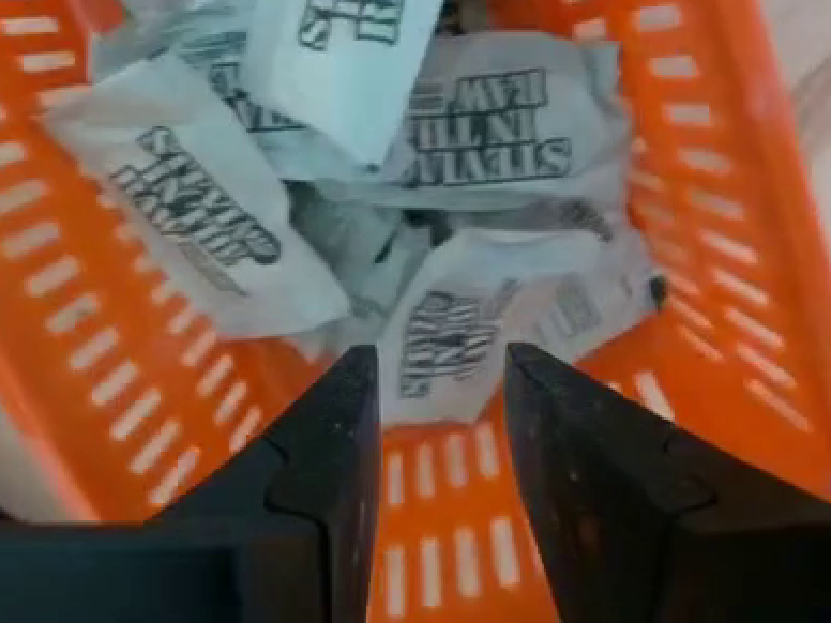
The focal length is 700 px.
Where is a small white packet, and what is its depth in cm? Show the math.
Location: (155, 138)
Endpoints: (106, 80), (307, 328)
Span in pixels = sqrt((307 - 106)^2 + (328 - 80)^2) = 319 px
Physical span: about 5.9 cm
Depth = focal length * physical span / span in pixels = 700 * 5.9 / 319 = 12.9 cm
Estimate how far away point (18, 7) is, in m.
0.125
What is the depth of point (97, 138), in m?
0.124
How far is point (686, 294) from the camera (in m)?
0.129
